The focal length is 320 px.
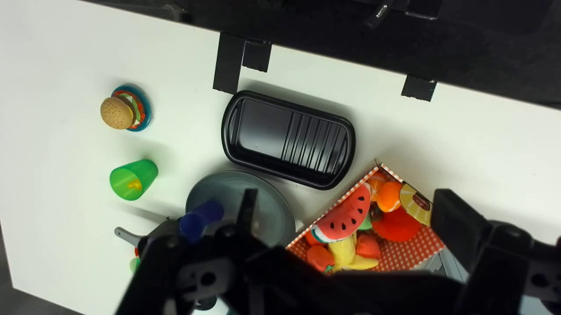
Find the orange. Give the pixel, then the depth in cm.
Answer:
(389, 197), 53.4 cm

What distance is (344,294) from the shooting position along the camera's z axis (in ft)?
0.253

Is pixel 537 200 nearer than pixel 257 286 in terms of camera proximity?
No

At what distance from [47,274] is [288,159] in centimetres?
88.4

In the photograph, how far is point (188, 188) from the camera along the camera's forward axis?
2.448 ft

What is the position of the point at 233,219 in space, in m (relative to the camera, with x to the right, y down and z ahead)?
(-0.110, 0.141, 0.738)

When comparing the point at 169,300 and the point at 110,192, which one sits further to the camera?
the point at 110,192

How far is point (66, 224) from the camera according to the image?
88.9 centimetres

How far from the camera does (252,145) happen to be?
667 mm

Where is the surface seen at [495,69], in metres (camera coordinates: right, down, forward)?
(0.778, -0.322, 1.171)

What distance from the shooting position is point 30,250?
97.1 centimetres

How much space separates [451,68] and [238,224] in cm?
130.9

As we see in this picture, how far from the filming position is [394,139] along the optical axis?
590mm

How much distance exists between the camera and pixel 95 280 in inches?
37.53

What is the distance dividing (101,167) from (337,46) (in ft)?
3.061

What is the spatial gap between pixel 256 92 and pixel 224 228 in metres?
0.508

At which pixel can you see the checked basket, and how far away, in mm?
(410, 253), 580 mm

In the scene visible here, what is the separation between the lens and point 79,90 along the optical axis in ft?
2.337

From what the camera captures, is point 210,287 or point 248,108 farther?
point 248,108
